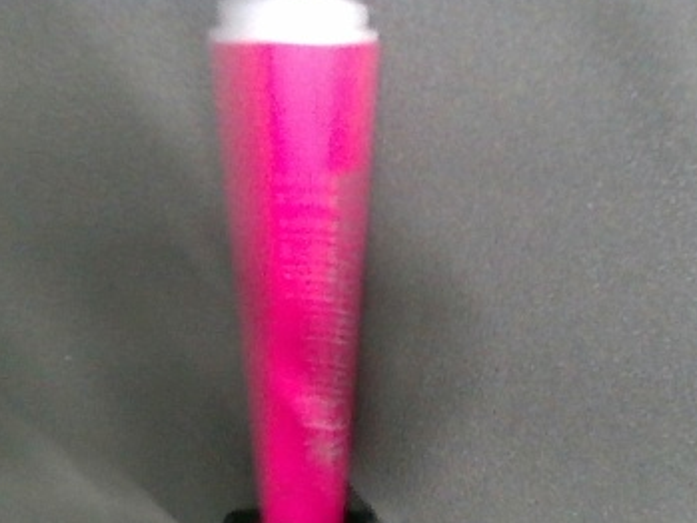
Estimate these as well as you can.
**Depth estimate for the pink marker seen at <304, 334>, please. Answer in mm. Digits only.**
126

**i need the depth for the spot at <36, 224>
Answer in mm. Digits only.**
140

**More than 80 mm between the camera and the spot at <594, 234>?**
yes

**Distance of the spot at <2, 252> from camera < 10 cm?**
no

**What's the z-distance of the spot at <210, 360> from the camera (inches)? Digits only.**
6

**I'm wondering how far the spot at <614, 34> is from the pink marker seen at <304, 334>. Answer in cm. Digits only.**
7

